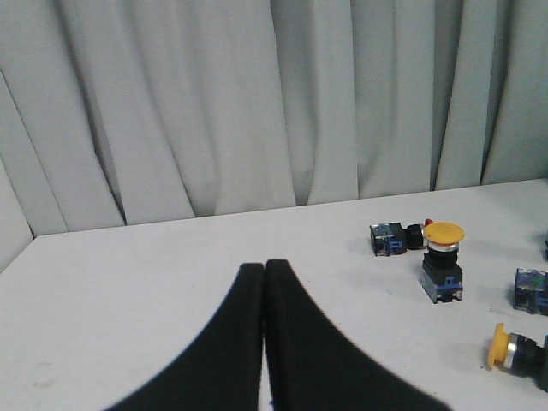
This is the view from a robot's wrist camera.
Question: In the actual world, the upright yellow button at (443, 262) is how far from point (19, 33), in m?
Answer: 0.546 meters

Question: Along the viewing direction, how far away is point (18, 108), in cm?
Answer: 55.3 centimeters

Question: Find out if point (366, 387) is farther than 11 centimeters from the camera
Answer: No

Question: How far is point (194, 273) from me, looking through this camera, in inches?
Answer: 20.0 inches

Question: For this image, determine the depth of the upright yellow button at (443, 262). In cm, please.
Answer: 40.8 centimeters

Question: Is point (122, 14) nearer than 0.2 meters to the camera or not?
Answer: No

